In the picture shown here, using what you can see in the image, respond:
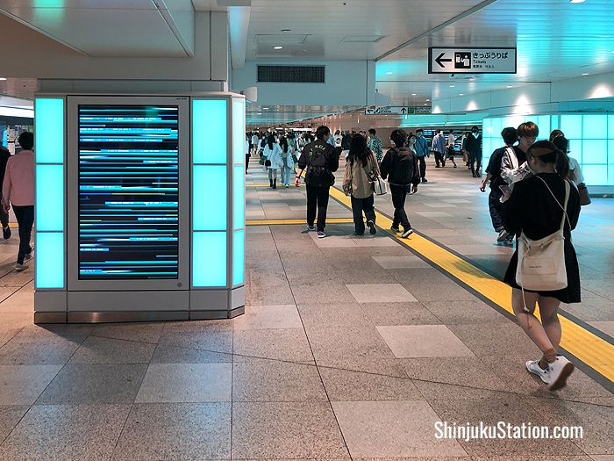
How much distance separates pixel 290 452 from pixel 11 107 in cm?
1955

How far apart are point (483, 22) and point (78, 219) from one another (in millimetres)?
5996

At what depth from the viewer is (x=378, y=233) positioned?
39.3 feet

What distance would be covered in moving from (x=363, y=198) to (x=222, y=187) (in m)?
5.43

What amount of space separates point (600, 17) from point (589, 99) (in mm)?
9456

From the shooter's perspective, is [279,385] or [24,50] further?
[24,50]

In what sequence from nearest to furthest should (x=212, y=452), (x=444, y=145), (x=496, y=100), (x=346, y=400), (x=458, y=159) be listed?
1. (x=212, y=452)
2. (x=346, y=400)
3. (x=496, y=100)
4. (x=444, y=145)
5. (x=458, y=159)

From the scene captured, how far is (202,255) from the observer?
6.46 metres

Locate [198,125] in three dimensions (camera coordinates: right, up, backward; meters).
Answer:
(-0.99, 0.96, -6.33)

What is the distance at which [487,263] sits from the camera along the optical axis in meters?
9.09

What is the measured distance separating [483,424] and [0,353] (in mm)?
3676

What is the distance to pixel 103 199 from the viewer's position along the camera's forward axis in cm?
635

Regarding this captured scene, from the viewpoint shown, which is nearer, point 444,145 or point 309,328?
point 309,328

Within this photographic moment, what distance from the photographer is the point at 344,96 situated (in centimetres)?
1388

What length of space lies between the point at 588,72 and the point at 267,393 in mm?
14935

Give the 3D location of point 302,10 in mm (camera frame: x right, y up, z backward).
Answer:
(-60, 2717, -8570)

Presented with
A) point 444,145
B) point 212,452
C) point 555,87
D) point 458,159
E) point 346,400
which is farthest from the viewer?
point 458,159

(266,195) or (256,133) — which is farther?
(256,133)

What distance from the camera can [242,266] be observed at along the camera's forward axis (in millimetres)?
6664

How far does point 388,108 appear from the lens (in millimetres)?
31000

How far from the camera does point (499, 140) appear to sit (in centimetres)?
2291

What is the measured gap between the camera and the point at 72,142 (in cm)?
623

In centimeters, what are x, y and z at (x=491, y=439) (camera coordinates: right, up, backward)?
(103, -116, -386)
